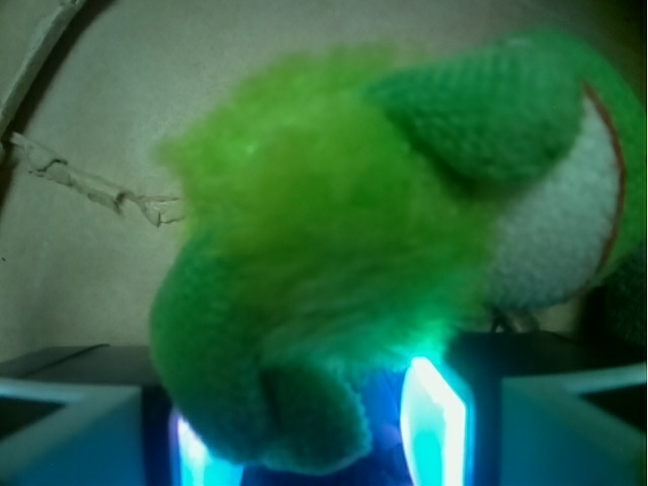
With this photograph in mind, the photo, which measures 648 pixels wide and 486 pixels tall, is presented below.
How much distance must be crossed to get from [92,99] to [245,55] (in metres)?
0.034

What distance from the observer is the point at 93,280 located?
65mm

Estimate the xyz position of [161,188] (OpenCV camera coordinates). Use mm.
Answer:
(-29, -12, 66)

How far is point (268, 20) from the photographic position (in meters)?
0.069

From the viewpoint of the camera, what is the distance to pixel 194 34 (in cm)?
6.8

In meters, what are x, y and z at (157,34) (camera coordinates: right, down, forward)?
(-0.032, -0.046, 0.068)

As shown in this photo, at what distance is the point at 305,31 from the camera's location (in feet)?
0.224

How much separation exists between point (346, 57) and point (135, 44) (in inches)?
1.78

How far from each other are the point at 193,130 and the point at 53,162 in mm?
30

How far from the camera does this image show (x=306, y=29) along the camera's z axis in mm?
68

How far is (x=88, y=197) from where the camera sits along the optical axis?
0.215ft

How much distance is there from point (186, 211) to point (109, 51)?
0.040 metres

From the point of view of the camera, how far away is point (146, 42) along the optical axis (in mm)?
68

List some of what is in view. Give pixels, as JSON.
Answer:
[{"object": "fuzzy green plush toy", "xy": [324, 233]}]

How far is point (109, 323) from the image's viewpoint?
0.064m
